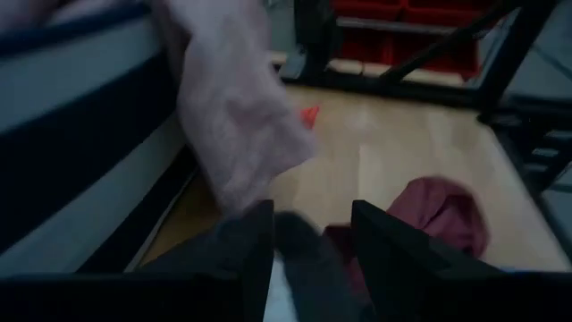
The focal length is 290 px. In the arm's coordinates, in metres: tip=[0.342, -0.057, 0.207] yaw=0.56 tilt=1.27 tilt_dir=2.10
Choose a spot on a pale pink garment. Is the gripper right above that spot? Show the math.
Pale pink garment: at (251, 139)
Spot straight below the gripper: below the image
Offset right in the image ~ -0.035 m
Offset up in the image ~ 0.119 m
Image right, in the arm's axes = (cos(yaw), sin(yaw)) = (cos(0.56), sin(0.56)) = (0.847, 0.531)
Image up, in the arm's axes = (-sin(yaw), cos(yaw)) = (-0.531, 0.847)
Move = offset right * image right + offset up * image up = -0.035 * (0.847, 0.531) + 0.119 * (-0.531, 0.847) = (-0.093, 0.082) m
New position = tip + move = (0.342, -0.057) + (-0.093, 0.082) = (0.249, 0.025) m
Length of the move = sqrt((-0.093)**2 + 0.082**2) = 0.124 m
Lined up (within 0.02 m)? 0.124 >= 0.02, so no
